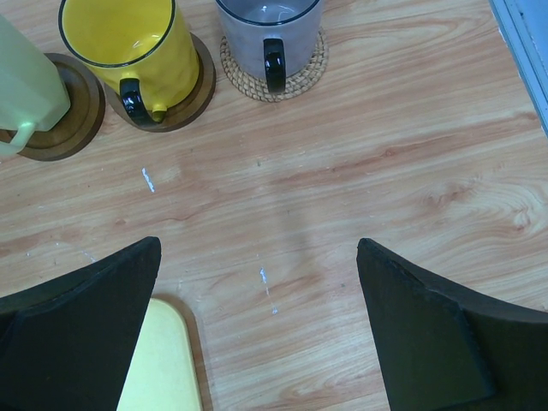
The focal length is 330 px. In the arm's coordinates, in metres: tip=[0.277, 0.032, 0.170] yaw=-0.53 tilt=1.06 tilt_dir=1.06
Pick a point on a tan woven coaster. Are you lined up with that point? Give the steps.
Tan woven coaster: pixel (252, 86)
Going straight down, the gripper lands at: (271, 257)
Offset right in the image ≈ -0.020 m
Offset up in the image ≈ 0.166 m
Image right, in the arm's axes = (cos(yaw), sin(yaw)) = (cos(-0.53), sin(-0.53)) = (0.863, -0.506)
Image up, in the arm's axes = (-sin(yaw), cos(yaw)) = (0.506, 0.863)
Move = offset right * image right + offset up * image up = -0.020 * (0.863, -0.506) + 0.166 * (0.506, 0.863) = (0.067, 0.153) m
Target = tip + move = (0.277, 0.032) + (0.067, 0.153) = (0.344, 0.185) m
Length of the move = sqrt(0.067^2 + 0.153^2) = 0.167 m
Lined up (within 0.02 m)? 0.167 >= 0.02, so no
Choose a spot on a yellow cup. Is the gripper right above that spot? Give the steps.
Yellow cup: pixel (135, 44)
Going straight down, the gripper lands at: (271, 257)
Offset right in the image ≈ -0.127 m
Offset up in the image ≈ 0.198 m
Image right, in the arm's axes = (cos(yaw), sin(yaw)) = (cos(-0.53), sin(-0.53)) = (0.863, -0.506)
Image up, in the arm's axes = (-sin(yaw), cos(yaw)) = (0.506, 0.863)
Move = offset right * image right + offset up * image up = -0.127 * (0.863, -0.506) + 0.198 * (0.506, 0.863) = (-0.009, 0.235) m
Target = tip + move = (0.277, 0.032) + (-0.009, 0.235) = (0.268, 0.267) m
Length of the move = sqrt((-0.009)^2 + 0.235^2) = 0.235 m
Lined up (within 0.02 m)? 0.235 >= 0.02, so no
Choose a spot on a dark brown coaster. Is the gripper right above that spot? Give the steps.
Dark brown coaster: pixel (181, 115)
Going straight down, the gripper lands at: (271, 257)
Offset right in the image ≈ -0.086 m
Offset up in the image ≈ 0.134 m
Image right, in the arm's axes = (cos(yaw), sin(yaw)) = (cos(-0.53), sin(-0.53)) = (0.863, -0.506)
Image up, in the arm's axes = (-sin(yaw), cos(yaw)) = (0.506, 0.863)
Move = offset right * image right + offset up * image up = -0.086 * (0.863, -0.506) + 0.134 * (0.506, 0.863) = (-0.006, 0.159) m
Target = tip + move = (0.277, 0.032) + (-0.006, 0.159) = (0.271, 0.191) m
Length of the move = sqrt((-0.006)^2 + 0.159^2) = 0.159 m
Lined up (within 0.02 m)? 0.159 >= 0.02, so no
